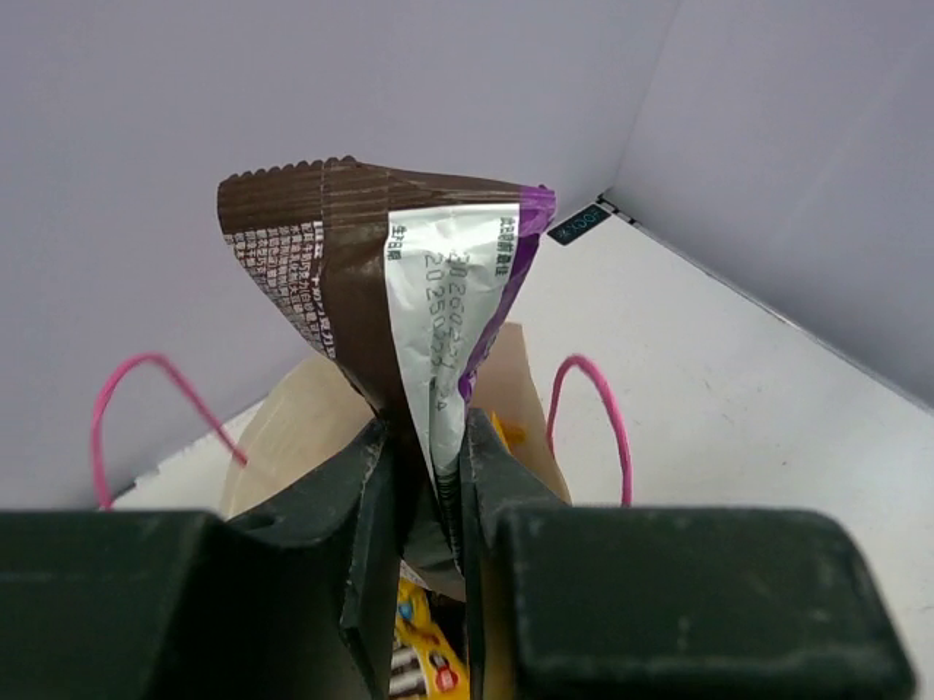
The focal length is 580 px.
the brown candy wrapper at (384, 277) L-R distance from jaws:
0.7 centimetres to the left.
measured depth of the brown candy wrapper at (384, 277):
9.9 centimetres.
